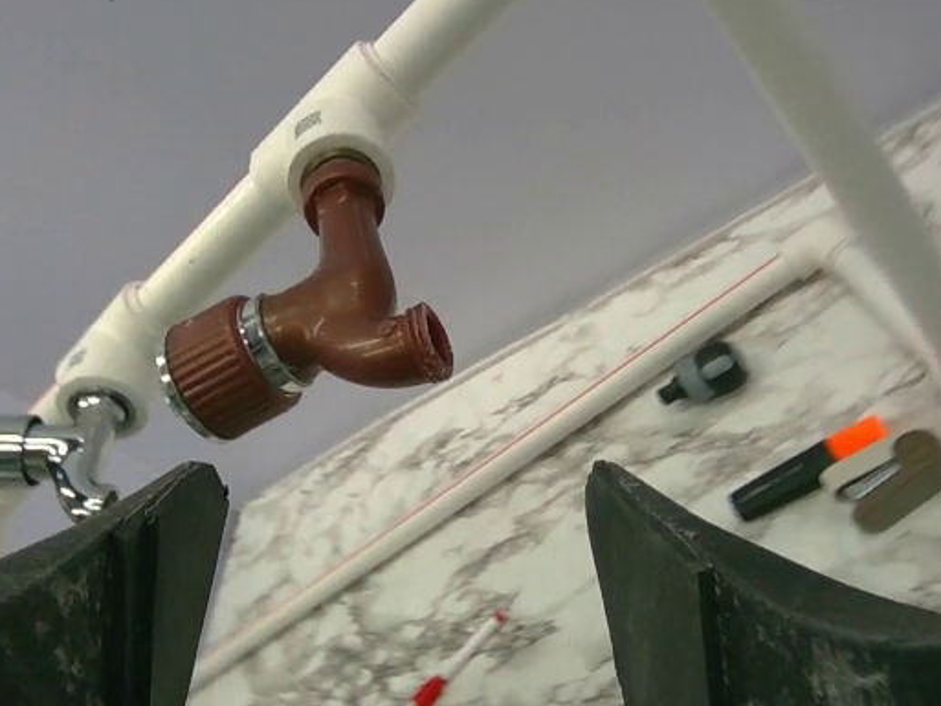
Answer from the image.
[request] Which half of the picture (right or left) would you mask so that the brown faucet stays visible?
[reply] Right.
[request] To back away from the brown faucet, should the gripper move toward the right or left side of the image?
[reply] Right.
